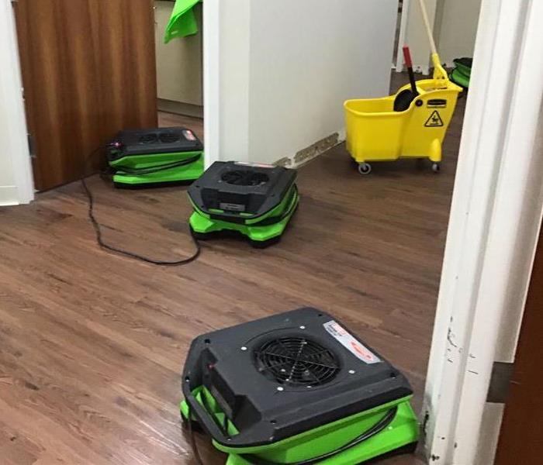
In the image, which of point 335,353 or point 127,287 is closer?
point 335,353

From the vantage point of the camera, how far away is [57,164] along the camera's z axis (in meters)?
2.91

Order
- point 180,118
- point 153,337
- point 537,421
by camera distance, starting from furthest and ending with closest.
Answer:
point 180,118 > point 153,337 > point 537,421

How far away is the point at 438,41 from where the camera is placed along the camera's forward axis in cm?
566

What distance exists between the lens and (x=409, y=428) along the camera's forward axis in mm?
1506

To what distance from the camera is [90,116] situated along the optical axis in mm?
3031

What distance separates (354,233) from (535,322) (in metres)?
1.38

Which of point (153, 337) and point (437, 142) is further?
point (437, 142)

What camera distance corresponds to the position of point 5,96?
262cm

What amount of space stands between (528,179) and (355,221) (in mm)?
1534

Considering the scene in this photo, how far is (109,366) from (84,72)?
5.22 ft

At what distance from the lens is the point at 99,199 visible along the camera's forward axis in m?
2.84

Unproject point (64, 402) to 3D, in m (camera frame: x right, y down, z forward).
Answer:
(-0.49, 0.41, 1.64)

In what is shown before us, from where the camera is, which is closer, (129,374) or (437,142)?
(129,374)

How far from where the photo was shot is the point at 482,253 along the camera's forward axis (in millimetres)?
1288

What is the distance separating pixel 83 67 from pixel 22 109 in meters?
0.37

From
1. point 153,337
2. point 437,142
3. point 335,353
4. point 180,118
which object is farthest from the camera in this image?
point 180,118

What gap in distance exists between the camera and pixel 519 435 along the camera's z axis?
1.33 metres

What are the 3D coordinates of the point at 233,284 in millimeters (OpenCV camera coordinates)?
(-122, 167, 2217)

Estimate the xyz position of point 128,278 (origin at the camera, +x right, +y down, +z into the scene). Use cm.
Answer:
(-46, 15, 222)

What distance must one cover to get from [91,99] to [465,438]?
88.3 inches

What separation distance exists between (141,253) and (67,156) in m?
0.81

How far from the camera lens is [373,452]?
147 cm
